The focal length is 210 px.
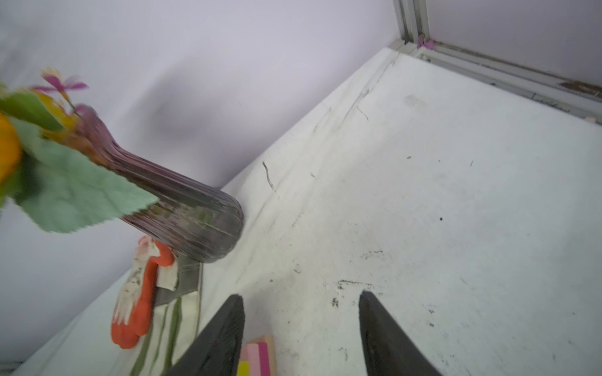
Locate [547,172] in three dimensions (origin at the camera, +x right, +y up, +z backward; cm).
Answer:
(19.7, 1.2, -17.4)

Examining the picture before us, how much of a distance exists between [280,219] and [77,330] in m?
0.53

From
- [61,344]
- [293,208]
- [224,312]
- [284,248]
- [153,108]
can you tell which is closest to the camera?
[224,312]

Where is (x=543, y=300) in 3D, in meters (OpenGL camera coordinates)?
(0.160, -0.070, -0.147)

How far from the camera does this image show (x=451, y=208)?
0.651 ft

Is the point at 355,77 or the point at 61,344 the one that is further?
the point at 61,344

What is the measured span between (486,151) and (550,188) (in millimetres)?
51

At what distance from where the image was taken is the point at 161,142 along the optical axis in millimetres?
352

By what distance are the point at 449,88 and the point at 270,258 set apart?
293mm

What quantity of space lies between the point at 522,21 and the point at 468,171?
0.619ft

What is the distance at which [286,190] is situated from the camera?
1.052 ft

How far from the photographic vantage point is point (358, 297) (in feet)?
0.67

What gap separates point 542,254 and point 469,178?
7.1cm

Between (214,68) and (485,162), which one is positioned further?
(214,68)

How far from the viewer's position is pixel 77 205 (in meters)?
0.15

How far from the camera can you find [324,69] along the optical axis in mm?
367

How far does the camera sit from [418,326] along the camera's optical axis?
17.4 centimetres

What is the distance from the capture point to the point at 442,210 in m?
0.20

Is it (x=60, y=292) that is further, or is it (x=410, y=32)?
(x=60, y=292)

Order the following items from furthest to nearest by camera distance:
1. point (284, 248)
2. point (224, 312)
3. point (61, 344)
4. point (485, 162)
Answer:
point (61, 344) > point (284, 248) > point (485, 162) > point (224, 312)

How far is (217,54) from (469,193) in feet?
1.14

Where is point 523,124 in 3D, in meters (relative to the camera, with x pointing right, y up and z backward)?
(0.204, 0.055, -0.198)

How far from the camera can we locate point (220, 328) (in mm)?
73
